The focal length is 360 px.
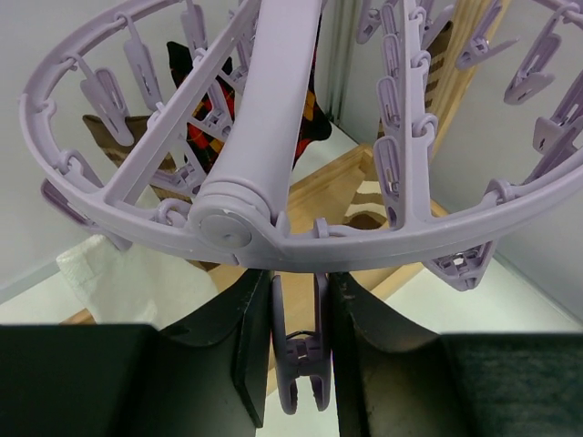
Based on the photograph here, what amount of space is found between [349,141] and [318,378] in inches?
25.98

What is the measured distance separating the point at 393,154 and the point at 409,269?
1.288 ft

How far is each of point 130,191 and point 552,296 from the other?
663 mm

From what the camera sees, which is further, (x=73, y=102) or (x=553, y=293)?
(x=553, y=293)

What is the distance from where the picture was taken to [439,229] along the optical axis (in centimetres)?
11.5

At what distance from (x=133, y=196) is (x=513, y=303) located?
59.1 centimetres

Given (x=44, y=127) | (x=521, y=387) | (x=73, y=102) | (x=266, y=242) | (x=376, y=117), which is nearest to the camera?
(x=521, y=387)

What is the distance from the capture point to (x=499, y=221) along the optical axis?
4.65 inches

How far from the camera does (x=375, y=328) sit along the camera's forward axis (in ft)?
0.252

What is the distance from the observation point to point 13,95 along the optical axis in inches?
15.53

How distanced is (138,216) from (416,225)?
0.334ft

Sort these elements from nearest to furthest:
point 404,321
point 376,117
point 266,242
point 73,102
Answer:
point 404,321, point 266,242, point 73,102, point 376,117

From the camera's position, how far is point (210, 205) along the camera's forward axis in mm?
105

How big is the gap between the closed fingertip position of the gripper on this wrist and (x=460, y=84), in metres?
0.365

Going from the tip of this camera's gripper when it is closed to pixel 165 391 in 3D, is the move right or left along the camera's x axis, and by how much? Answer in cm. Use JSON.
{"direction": "left", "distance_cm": 1.7}

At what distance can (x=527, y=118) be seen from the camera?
0.484 meters

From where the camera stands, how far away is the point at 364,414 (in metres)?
0.065

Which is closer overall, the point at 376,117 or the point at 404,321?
the point at 404,321

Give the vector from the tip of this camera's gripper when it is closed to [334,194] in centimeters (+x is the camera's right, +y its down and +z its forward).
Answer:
(7.0, -6.5, 50.9)

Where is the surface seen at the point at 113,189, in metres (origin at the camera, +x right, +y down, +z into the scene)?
(-0.073, -0.012, 0.142)

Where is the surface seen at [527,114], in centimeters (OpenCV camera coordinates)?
(31.6, -14.3, 48.0)

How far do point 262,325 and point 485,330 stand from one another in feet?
1.754

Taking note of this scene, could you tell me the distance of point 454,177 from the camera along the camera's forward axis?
64.2 centimetres

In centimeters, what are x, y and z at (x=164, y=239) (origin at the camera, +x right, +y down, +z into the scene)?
(-4.7, 0.7, 12.8)

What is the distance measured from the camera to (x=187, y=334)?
72 millimetres

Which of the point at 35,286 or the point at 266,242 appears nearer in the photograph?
the point at 266,242

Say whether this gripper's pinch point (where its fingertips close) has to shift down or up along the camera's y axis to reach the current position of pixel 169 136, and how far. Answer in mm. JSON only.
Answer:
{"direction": "up", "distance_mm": 59}
